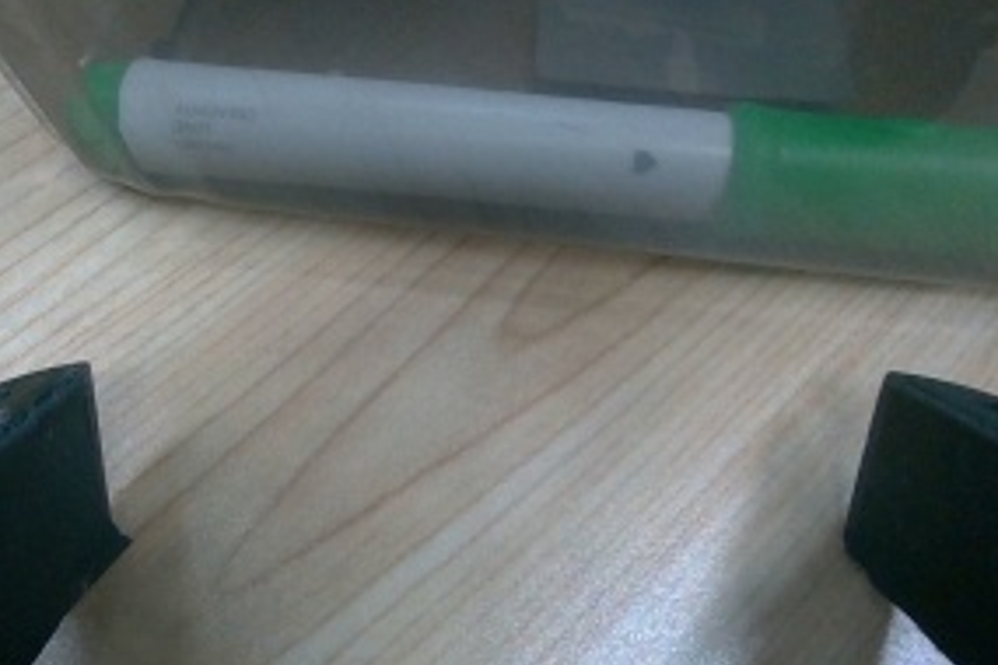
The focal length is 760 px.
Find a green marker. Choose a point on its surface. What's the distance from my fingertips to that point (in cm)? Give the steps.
Where the fingertips would meet: at (471, 421), depth ≈ 11.4 cm
Green marker: at (775, 173), depth ≈ 9.9 cm
Forward = object depth − fingertip depth = 9.9 − 11.4 = -1.5 cm
Right of the fingertips ≈ 3.9 cm
Down from the fingertips ≈ -3.3 cm
Straight-line distance = √(forward² + right² + down²) = √((-1.5)² + 3.9² + (-3.3)²) = 5.3 cm
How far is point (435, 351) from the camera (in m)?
0.109
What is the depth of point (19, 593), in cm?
7.0
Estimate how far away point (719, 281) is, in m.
0.114
